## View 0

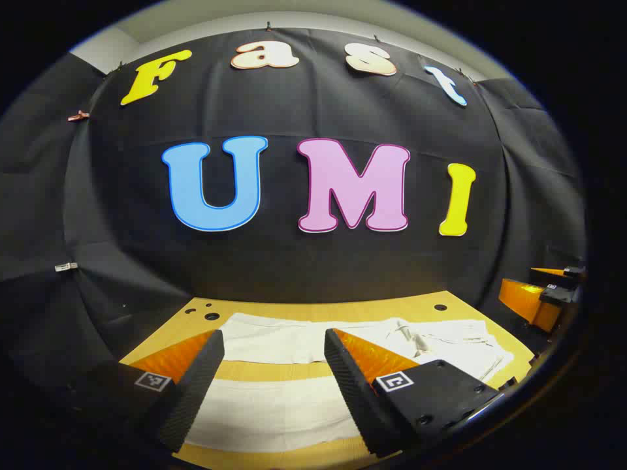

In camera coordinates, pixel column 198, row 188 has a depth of 0.546 m.
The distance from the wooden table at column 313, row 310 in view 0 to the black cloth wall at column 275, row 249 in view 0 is 0.285 m.
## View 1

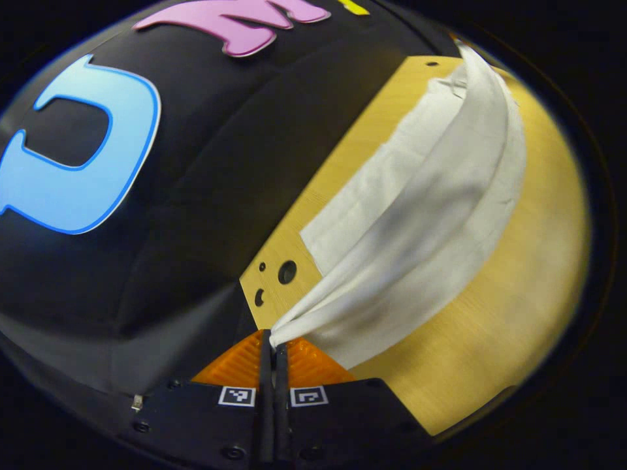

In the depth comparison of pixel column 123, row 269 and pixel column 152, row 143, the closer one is pixel column 152, row 143.
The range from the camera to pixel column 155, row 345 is 0.326 m.
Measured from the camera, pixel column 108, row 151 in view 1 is 0.162 m away.
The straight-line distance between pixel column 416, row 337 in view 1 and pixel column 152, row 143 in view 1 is 0.480 m.
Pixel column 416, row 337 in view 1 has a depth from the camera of 0.224 m.
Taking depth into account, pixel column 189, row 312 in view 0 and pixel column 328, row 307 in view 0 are 0.507 m apart.
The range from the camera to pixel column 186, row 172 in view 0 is 0.523 m.
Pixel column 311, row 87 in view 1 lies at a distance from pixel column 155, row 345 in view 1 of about 0.750 m.
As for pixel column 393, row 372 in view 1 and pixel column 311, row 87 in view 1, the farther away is pixel column 311, row 87 in view 1.
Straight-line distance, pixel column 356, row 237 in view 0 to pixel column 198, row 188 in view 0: 0.518 m.
